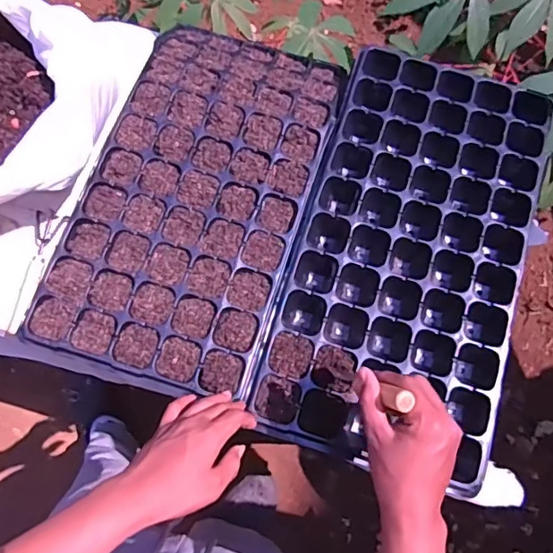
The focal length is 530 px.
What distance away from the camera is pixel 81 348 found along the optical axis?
2.024 feet

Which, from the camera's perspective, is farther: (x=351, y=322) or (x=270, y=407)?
(x=351, y=322)

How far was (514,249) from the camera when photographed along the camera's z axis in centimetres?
66.3

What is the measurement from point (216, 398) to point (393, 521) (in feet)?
0.719

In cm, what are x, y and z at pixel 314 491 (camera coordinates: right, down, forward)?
(9.4, 53.1, 131.6)

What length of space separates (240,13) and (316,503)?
3.598ft

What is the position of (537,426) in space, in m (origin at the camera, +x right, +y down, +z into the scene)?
(0.650, 0.373, 1.329)

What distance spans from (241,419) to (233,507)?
82.9 cm

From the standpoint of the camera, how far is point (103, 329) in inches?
24.50

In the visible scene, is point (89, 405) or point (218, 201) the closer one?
point (218, 201)

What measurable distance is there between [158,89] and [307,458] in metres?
0.966

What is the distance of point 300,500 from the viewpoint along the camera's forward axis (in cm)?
130.1

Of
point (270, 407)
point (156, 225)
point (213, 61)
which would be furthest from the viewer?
point (213, 61)

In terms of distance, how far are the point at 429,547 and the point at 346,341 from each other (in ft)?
0.888

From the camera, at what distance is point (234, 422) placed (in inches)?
20.38

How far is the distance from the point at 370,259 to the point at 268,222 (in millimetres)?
139

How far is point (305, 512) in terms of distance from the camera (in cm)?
129.9

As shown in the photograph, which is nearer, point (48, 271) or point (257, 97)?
point (48, 271)

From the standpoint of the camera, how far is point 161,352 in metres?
0.617

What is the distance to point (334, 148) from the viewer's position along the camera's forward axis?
0.694 meters

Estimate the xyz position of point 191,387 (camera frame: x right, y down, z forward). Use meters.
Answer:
(-0.096, 0.126, 0.608)

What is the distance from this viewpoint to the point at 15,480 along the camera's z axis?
1.315m

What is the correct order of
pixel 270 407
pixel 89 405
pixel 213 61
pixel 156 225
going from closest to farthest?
pixel 270 407
pixel 156 225
pixel 213 61
pixel 89 405
